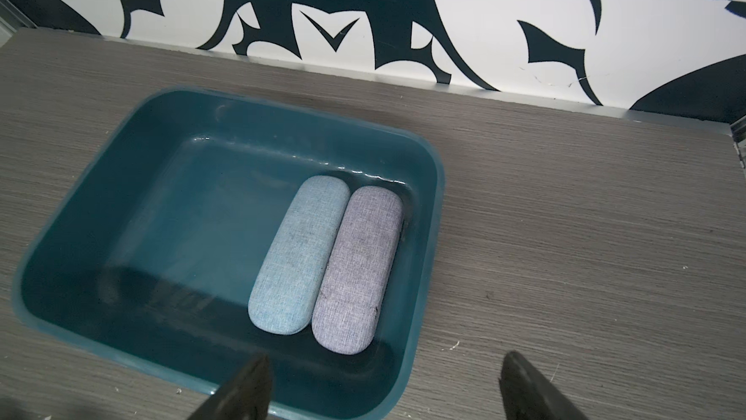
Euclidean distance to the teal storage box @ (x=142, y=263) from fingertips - 34.5 cm.
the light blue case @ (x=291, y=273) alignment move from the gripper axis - Left 9.4 cm and down 8.5 cm.
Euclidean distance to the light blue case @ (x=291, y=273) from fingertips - 19.4 cm.
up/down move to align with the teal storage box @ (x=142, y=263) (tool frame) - Down 10.4 cm.
